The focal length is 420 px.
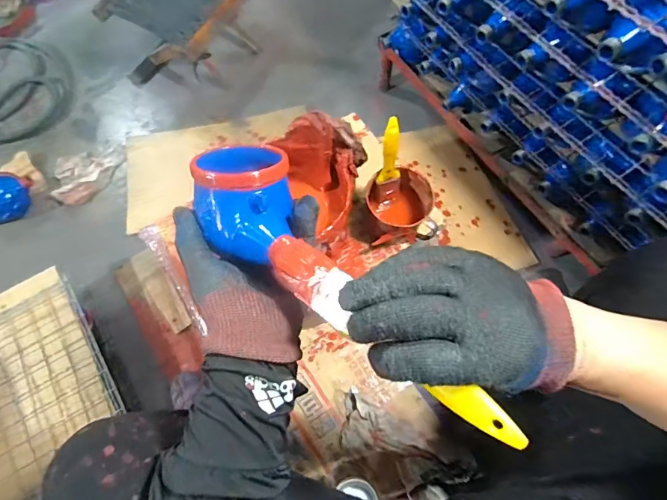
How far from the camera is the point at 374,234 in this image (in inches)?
26.40

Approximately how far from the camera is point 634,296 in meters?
0.444

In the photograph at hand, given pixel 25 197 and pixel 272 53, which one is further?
pixel 272 53

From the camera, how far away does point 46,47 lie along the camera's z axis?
1108 mm

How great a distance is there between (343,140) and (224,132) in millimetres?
552

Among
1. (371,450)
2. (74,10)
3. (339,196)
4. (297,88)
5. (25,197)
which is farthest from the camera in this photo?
(74,10)

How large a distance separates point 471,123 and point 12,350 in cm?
97.9

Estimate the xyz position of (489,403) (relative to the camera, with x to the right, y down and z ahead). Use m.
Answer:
(0.085, 0.084, 0.239)

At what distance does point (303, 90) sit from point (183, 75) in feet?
1.074

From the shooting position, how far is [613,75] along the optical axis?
583mm

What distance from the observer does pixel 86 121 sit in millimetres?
1017

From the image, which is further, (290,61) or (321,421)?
(290,61)

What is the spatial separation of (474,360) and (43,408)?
29.31 inches

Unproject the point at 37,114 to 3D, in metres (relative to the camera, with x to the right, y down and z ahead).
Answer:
(-0.747, -0.342, 1.015)

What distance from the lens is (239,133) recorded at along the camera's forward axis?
1.004m

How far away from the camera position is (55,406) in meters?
0.674

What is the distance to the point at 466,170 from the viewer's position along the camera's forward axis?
0.989 m

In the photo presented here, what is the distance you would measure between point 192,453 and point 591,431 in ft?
1.198

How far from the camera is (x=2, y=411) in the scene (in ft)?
2.212

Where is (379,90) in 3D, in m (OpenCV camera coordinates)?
(0.111, -0.391, 1.051)

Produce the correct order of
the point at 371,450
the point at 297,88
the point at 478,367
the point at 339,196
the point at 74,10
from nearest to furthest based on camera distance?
the point at 478,367
the point at 339,196
the point at 371,450
the point at 297,88
the point at 74,10

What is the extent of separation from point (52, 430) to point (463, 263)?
0.735m

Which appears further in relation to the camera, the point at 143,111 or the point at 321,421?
the point at 143,111
